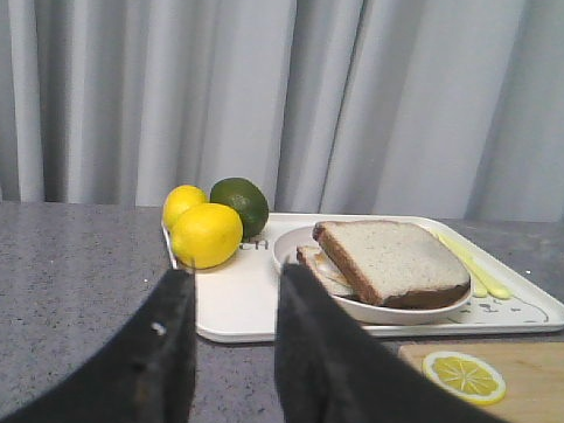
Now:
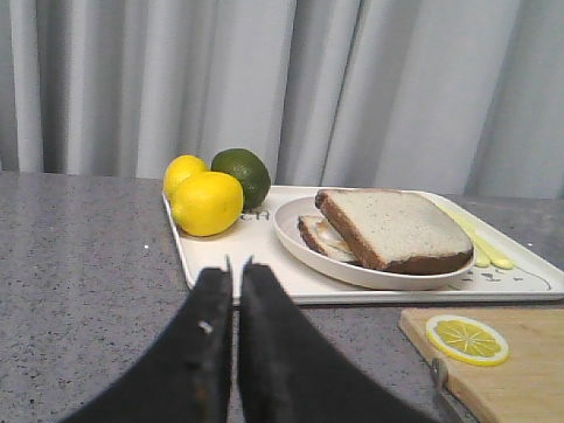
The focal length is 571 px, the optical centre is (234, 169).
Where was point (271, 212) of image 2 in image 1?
[270, 241]
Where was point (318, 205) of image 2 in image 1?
[315, 237]
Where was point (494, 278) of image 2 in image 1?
[492, 309]
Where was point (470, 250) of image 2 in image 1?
[467, 282]
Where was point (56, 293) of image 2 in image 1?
[56, 332]
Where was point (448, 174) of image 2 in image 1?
[449, 198]
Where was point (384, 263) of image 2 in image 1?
[382, 298]
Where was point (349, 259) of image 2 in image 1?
[347, 293]
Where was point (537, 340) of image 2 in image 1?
[534, 376]
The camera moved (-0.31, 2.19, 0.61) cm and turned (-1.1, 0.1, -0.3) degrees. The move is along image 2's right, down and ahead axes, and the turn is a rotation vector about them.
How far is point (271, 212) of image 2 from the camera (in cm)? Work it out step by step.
In image 1: (270, 241)
Lens distortion: small
Corrected for the turn = (270, 241) rotated by (1.1, -0.1, 0.3) degrees = (269, 230)
Disparity in y = 230 - 212 = 18 px
Pixels from centre = 230 - 169 = 61 px
Depth = (focal length × move down - pixels from centre × move ahead) / disparity = (571 × 2.19 - 61 × 0.61) / 18 = (1250.49 - 37.21) / 18 = 1213.28 / 18 = 67.4 cm
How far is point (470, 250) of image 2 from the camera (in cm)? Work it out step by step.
In image 1: (467, 282)
Lens distortion: small
Corrected for the turn = (467, 282) rotated by (1.1, -0.1, 0.3) degrees = (464, 272)
Disparity in y = 272 - 250 = 22 px
Pixels from centre = 272 - 169 = 103 px
Depth = (focal length × move down - pixels from centre × move ahead) / disparity = (571 × 2.19 - 103 × 0.61) / 22 = (1250.49 - 62.83) / 22 = 1187.66 / 22 = 54.0 cm
